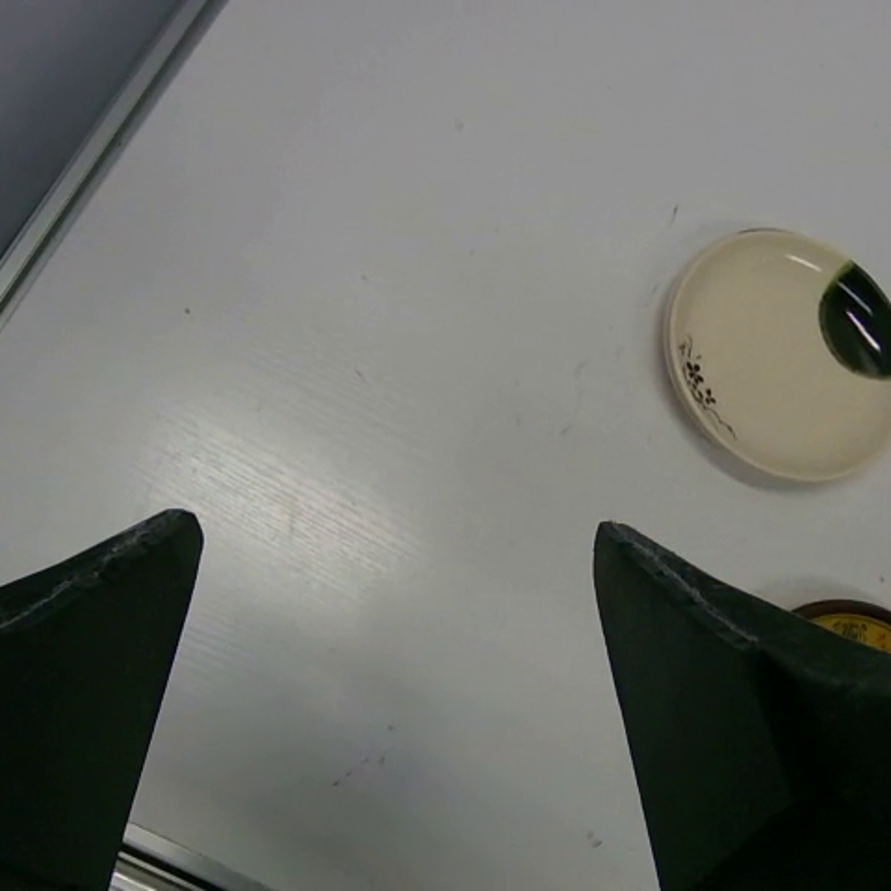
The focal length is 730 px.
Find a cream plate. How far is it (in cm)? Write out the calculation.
Location: (786, 344)
Edge pixels: (693, 260), (884, 450)
Size in pixels = sqrt((884 - 693)^2 + (450 - 260)^2) = 269 px
Actual size ≈ 15.7 cm
Distance = focal length * actual size / size in pixels = 730 * 15.7 / 269 = 42.6 cm
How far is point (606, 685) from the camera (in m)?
0.379
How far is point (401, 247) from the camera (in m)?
0.409
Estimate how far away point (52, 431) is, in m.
0.362
